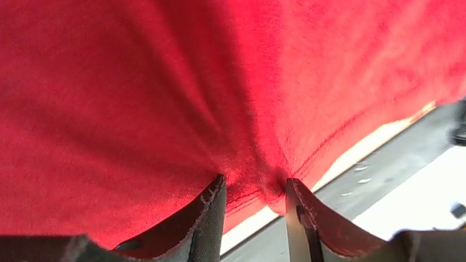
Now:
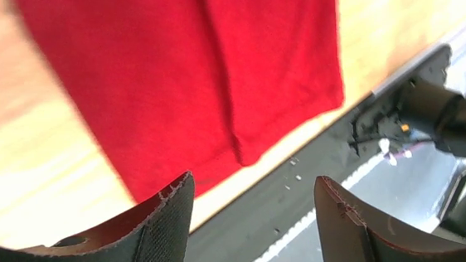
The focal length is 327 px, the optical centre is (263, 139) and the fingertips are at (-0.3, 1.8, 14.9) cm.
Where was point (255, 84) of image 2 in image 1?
[312, 82]
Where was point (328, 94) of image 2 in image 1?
[448, 77]
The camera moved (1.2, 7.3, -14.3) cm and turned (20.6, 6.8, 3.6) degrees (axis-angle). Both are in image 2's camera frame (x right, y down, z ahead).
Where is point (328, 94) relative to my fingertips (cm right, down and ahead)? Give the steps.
In image 1: (448, 77)
Lens distortion: small
Without the rotation = (448, 77) rotated by (-20.6, -6.8, -3.6) degrees = (398, 186)
Parallax in y = 186 − 94 = 92 px
Pixels from centre = 186 − 139 = 47 px
Depth = (focal length × move down − pixels from centre × move ahead) / parallax = (327 × 7.3 − 47 × (-14.3)) / 92 = (2387.1 − (-672.1)) / 92 = 3059.2 / 92 = 33.3 cm
Right of the camera = (x − centre x) × depth / focal length = (328 − 263) × 33.3 / 327 = 6.6 cm
Down from the camera = (y − centre y) × depth / focal length = (94 − 139) × 33.3 / 327 = -4.6 cm
From the fingertips = (right, down, depth) − fingertips = (6.6, -4.6, 33.3) − (-0.3, 1.8, 14.9) = (6.9, -6.4, 18.4) cm
Between the fingers? no
